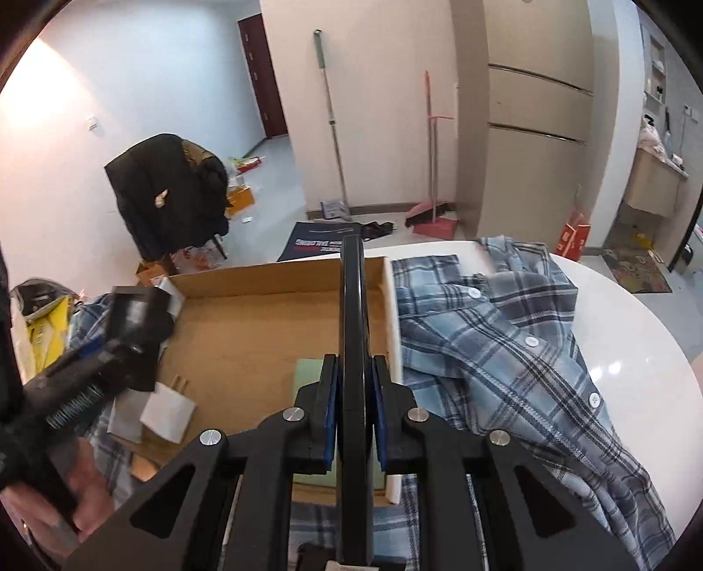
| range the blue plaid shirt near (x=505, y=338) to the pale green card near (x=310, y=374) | 16 cm. |
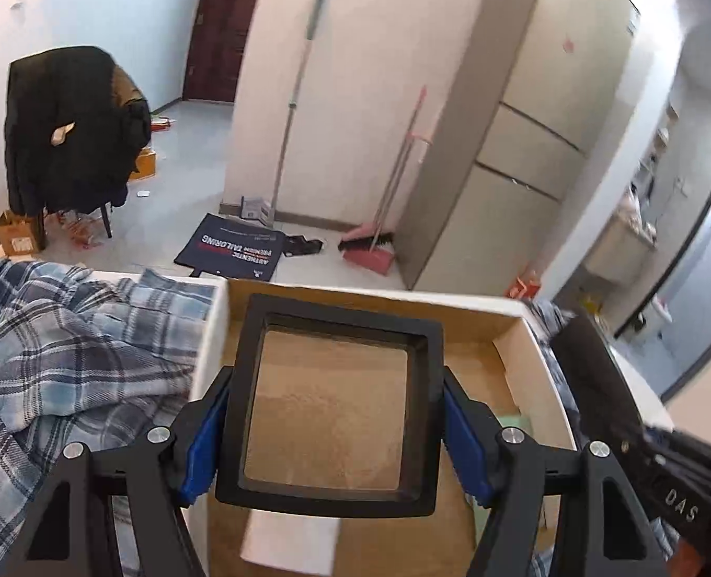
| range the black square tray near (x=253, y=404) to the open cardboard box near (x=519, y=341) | 23 cm. |
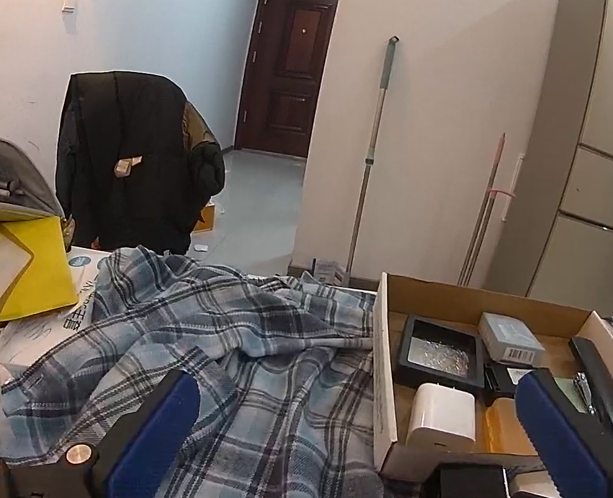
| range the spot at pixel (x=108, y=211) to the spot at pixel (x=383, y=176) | 113 cm. |
